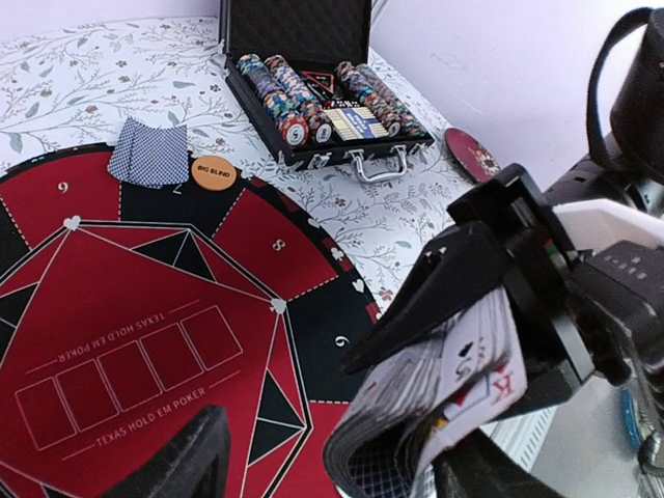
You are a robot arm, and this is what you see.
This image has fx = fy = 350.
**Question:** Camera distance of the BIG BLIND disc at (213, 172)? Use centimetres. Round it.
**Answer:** about 35 centimetres

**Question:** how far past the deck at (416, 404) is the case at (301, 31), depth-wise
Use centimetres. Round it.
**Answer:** about 42 centimetres

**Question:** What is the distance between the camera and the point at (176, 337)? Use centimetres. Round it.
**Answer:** about 25 centimetres

